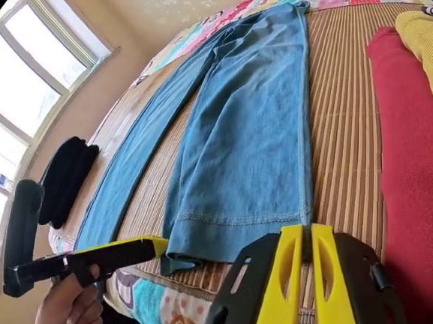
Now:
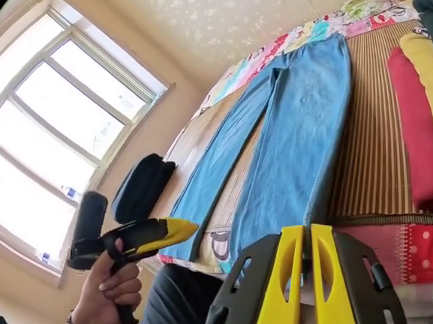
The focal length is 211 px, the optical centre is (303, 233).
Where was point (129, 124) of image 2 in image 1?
[65, 93]
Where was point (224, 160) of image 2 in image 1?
[139, 155]
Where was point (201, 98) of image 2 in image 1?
[143, 65]
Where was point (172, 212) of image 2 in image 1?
[85, 217]
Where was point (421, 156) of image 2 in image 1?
[414, 237]
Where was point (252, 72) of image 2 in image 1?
[202, 37]
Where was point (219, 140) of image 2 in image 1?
[142, 123]
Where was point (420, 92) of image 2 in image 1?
[426, 103]
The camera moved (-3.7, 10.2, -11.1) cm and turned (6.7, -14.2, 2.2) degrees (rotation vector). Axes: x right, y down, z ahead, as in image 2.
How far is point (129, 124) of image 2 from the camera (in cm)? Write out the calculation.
Same point in image 1: (65, 93)
Lens distortion: too large to triangulate
Estimated depth ≈ 134.0 cm
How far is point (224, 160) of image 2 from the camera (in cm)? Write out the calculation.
Same point in image 1: (139, 155)
Lens distortion: too large to triangulate
Estimated depth ≈ 57.7 cm
